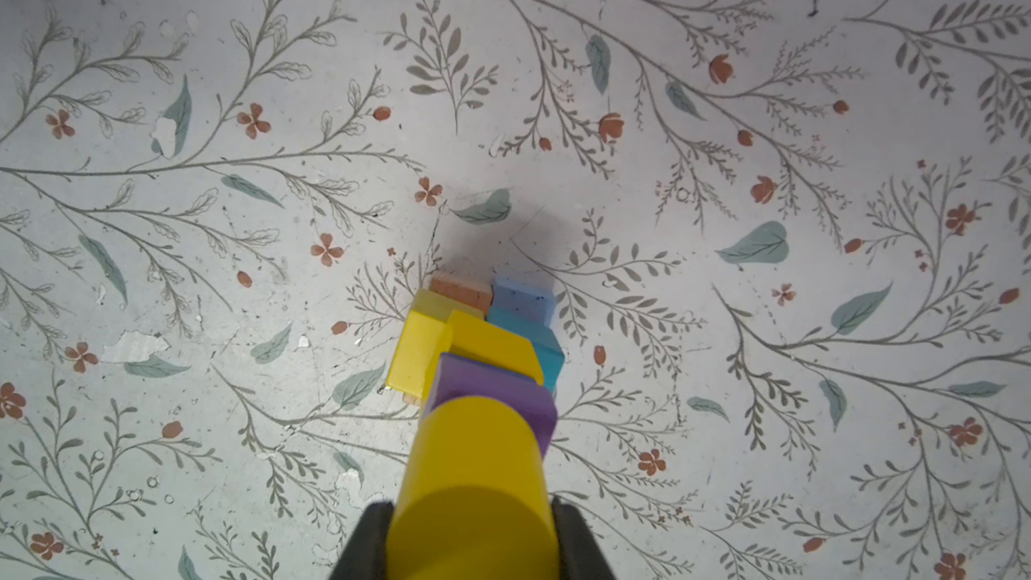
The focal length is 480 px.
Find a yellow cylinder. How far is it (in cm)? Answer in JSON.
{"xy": [471, 533], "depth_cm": 7.8}
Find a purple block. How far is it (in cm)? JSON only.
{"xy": [499, 388], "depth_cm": 11.6}
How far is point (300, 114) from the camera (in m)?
0.21
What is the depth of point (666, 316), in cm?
23.4
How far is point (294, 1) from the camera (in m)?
0.21
